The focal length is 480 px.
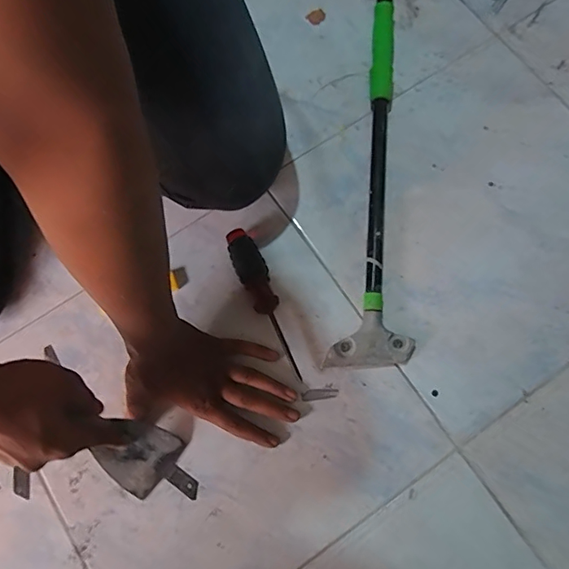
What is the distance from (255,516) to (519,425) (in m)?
0.306

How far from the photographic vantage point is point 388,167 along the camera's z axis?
615 mm

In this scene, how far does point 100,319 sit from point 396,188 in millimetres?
397

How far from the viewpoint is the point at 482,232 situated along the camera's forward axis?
591mm

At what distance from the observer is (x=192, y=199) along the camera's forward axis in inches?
20.49

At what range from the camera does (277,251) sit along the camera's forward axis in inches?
23.36

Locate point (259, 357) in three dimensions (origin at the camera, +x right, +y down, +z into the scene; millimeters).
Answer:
(-29, 84, 551)

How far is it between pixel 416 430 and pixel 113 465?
1.069 ft

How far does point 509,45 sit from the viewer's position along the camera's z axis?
0.672m

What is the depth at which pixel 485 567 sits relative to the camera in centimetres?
49.0

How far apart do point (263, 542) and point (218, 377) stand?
0.583 feet

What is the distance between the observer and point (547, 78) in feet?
2.135

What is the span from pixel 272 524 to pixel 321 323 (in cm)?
22.3

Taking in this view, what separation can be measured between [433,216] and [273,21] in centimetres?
36.4

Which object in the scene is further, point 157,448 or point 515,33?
point 515,33

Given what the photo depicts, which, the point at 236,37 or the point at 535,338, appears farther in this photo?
the point at 535,338

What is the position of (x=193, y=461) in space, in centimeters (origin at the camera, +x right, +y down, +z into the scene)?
(-10.0, 19.4, 52.6)

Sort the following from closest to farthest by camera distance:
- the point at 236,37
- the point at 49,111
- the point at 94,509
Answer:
the point at 49,111
the point at 236,37
the point at 94,509

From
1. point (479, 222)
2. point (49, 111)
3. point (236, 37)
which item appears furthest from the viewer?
point (479, 222)

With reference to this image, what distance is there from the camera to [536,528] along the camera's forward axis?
1.636 feet

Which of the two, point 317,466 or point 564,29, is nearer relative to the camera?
point 317,466

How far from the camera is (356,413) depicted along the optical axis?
53.8cm

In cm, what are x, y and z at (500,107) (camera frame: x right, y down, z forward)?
(28.7, -23.6, 64.3)
